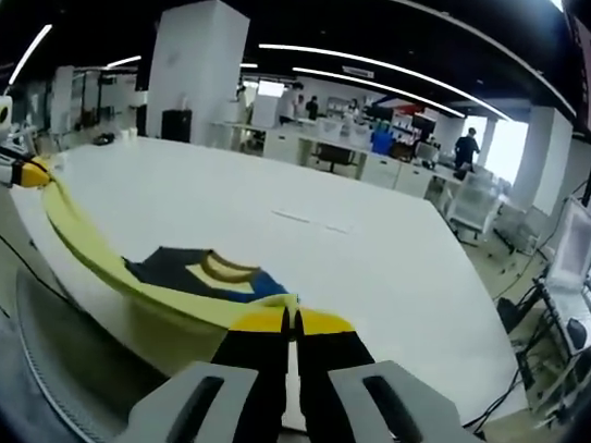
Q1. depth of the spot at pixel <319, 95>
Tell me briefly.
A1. 579 centimetres or so.

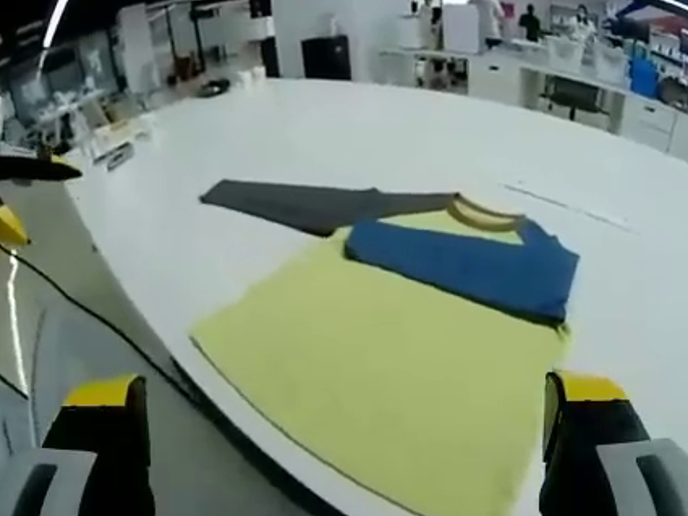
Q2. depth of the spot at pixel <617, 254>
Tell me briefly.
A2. 41 centimetres or so.

